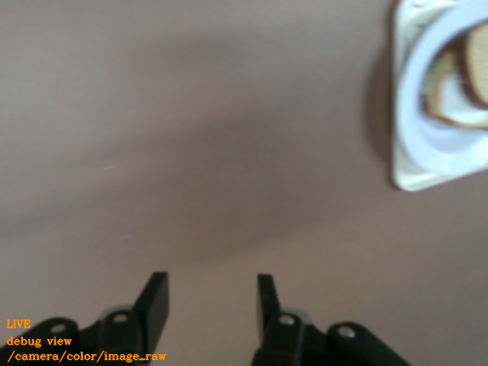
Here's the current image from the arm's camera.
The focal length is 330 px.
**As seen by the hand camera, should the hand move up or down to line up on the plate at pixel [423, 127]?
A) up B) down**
A)

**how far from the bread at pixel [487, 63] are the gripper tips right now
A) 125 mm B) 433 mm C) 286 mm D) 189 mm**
B)

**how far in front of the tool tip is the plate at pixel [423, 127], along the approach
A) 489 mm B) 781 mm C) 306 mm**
C)

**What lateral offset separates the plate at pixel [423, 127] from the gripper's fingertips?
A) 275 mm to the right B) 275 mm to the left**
A)

